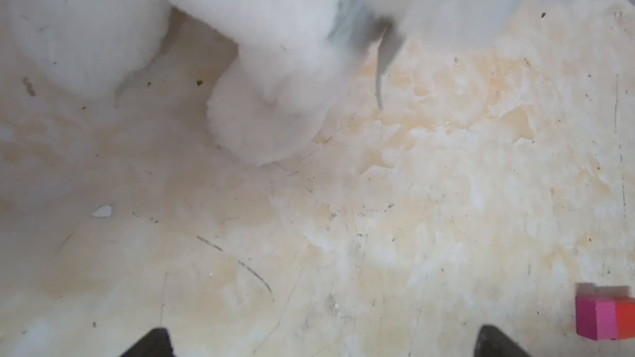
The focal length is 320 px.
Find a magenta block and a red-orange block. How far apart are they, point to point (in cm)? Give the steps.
Magenta block: pixel (596, 309), depth ≈ 26.2 cm
Red-orange block: pixel (634, 319), depth ≈ 28.4 cm
Difference in the image plane ≈ 5.7 cm
Depth difference = 28.4 - 26.2 = 2.2 cm
Distance = √(difference in the image plane² + depth difference²) = √(5.7² + 2.2²) = 6.1 cm
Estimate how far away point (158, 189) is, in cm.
15.0
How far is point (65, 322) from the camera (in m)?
0.131
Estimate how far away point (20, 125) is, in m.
0.131
